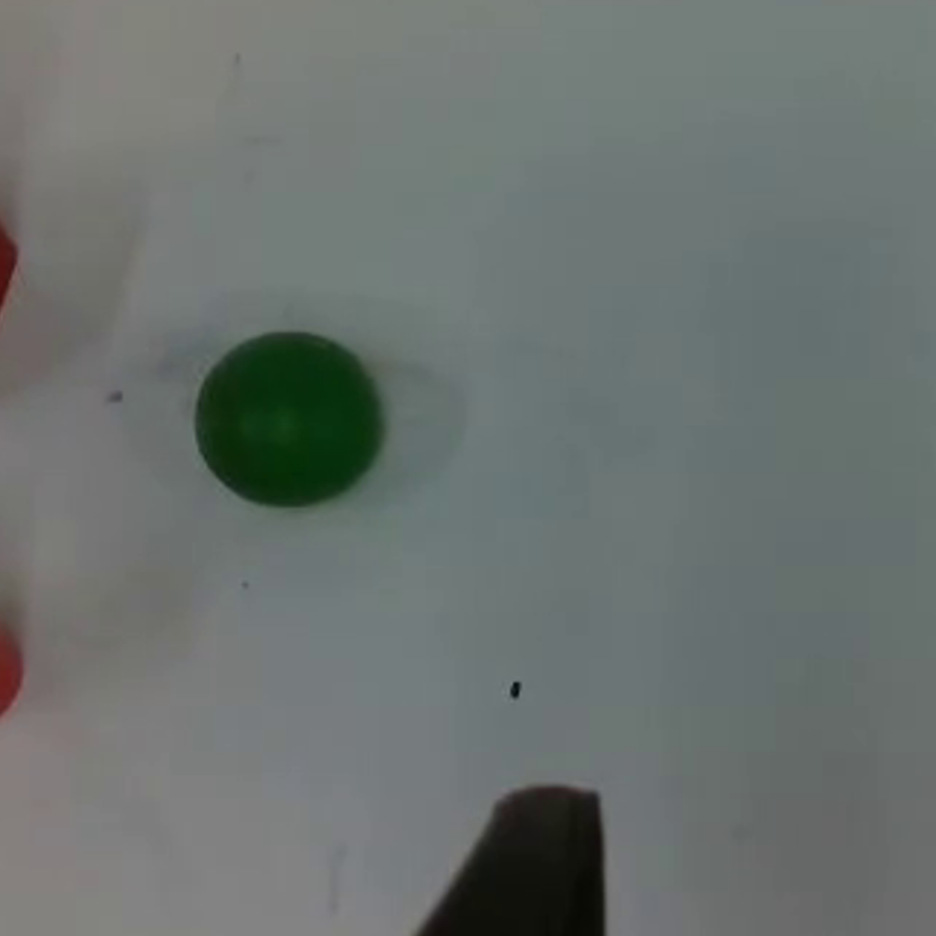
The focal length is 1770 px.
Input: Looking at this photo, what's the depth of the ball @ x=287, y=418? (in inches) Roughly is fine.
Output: about 16in
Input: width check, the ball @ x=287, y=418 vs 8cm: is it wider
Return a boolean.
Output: false
